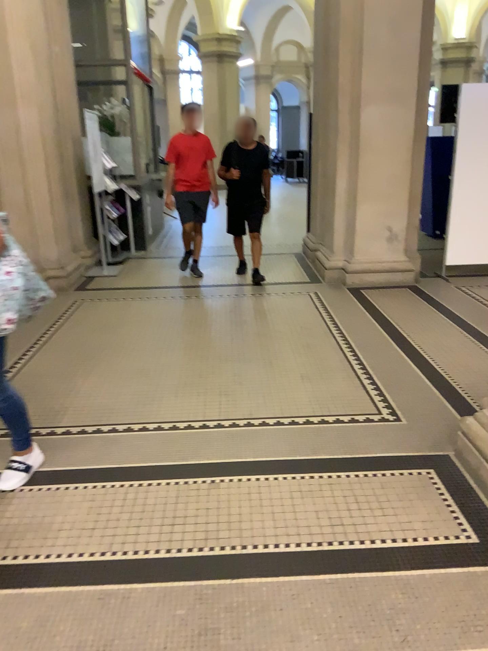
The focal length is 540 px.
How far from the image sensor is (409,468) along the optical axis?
2479 mm

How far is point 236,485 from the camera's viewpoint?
238cm

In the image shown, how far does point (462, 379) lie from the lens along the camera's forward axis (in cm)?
334

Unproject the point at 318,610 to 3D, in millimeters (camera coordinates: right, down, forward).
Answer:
(239, 934, 1736)

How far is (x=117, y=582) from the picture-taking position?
1858mm

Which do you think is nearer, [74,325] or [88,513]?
[88,513]

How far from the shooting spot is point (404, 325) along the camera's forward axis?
4352mm

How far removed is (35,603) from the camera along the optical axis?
180 cm

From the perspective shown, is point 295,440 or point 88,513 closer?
point 88,513

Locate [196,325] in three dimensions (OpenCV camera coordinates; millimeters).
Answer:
(-390, 59, 4477)

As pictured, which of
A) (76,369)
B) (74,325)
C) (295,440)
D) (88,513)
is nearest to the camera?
(88,513)

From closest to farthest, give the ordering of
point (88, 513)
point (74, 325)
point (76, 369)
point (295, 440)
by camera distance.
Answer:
point (88, 513) → point (295, 440) → point (76, 369) → point (74, 325)

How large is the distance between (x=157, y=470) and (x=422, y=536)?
1171 millimetres

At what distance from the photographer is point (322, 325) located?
14.5 feet

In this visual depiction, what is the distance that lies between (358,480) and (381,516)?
0.83 feet

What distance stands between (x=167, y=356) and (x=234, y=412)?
978 mm

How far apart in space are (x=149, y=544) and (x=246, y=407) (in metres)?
1.18

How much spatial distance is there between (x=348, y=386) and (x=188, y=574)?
1.74 metres

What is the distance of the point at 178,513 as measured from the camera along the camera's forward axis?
2.20 metres

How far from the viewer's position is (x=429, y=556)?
1.95m

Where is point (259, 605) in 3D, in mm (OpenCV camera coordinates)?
(53, 928, 1756)

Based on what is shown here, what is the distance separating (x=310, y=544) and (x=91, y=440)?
4.27 feet
